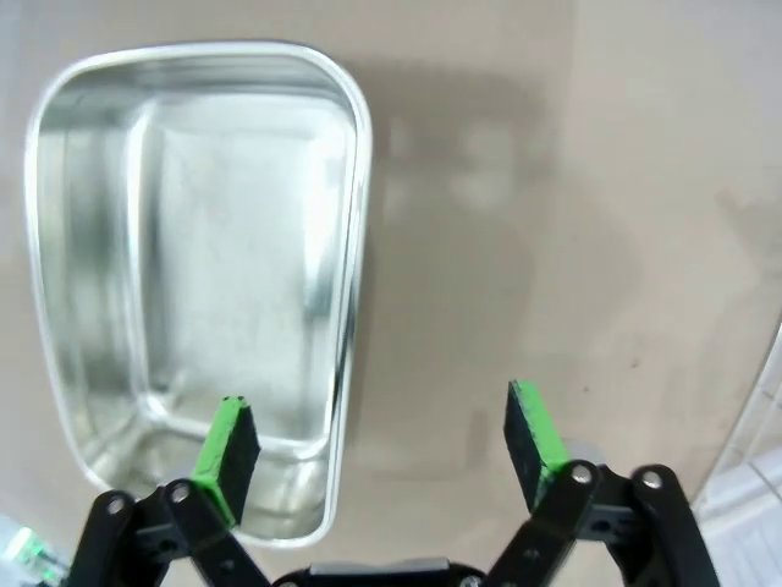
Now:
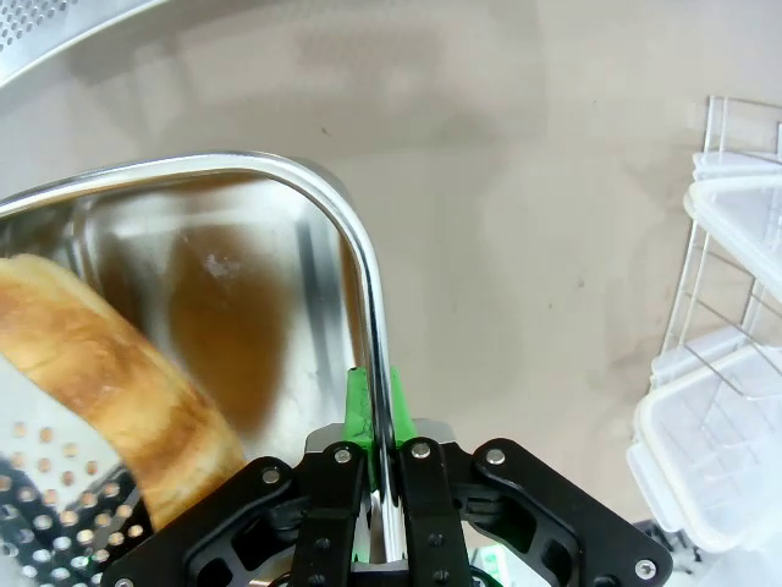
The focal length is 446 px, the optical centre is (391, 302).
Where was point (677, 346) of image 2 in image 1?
[740, 464]
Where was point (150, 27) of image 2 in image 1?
out of view
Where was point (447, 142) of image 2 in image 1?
[466, 114]
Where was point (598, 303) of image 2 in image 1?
[652, 395]
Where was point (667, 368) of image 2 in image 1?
[724, 494]
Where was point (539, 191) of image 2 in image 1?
[598, 214]
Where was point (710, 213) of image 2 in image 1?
out of view
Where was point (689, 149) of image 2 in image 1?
out of view
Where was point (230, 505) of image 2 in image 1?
on the gripper
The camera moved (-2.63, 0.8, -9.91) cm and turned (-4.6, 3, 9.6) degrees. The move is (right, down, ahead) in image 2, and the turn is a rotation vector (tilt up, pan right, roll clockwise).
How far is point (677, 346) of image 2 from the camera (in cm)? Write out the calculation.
Same point in image 1: (740, 464)
Lens distortion: too large to triangulate
Estimated depth ≈ 31.3 cm
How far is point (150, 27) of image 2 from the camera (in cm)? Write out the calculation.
Same point in image 1: out of view, so can't triangulate
Estimated depth ≈ 20.9 cm
